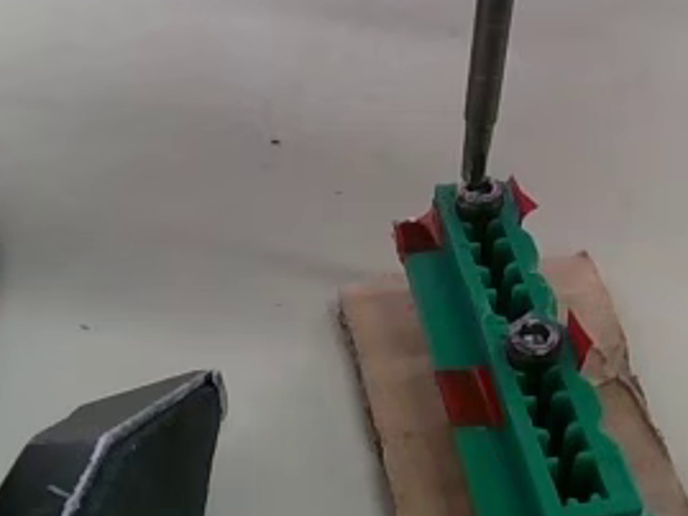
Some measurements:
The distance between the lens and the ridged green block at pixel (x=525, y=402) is 0.089 m.
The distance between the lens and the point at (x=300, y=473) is 0.105 m.
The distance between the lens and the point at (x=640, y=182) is 0.133 m.
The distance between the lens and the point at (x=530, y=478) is 0.084 m.
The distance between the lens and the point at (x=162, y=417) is 0.090 m.
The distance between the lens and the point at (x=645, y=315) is 0.116 m.
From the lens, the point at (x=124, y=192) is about 0.138 m away.
